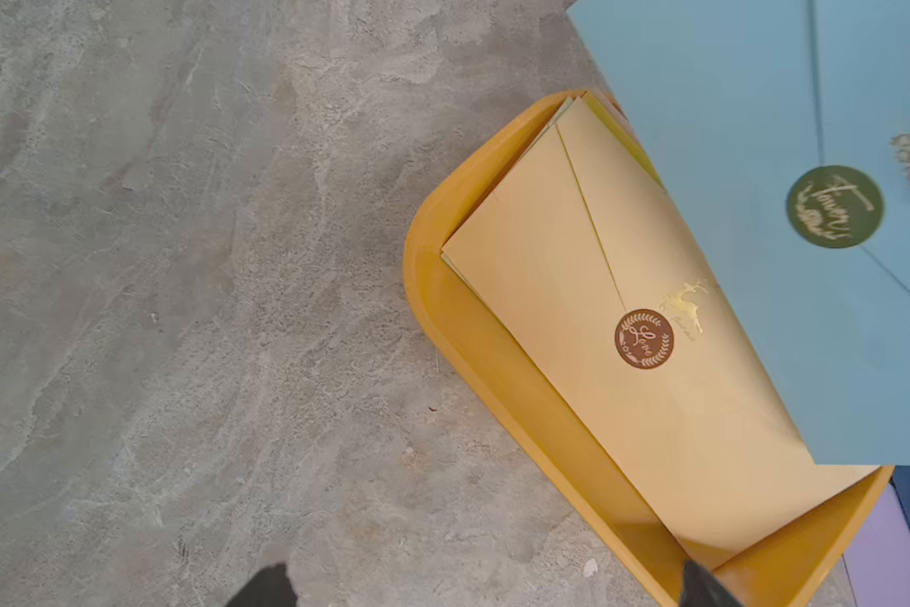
Query: Were this image turned on its side counterclockwise, would the green seal located at [836, 198] be shown below or above the pale yellow paper envelope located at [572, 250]?
Result: above
Query: If this photo were rotated 180 degrees, would the round brown seal located at [643, 336] end up to the right or left of the green seal located at [836, 198]?
Result: right
Query: In a horizontally flipped, selfie-style version of this photo, is the round brown seal located at [643, 336] on the right or left?
Result: left
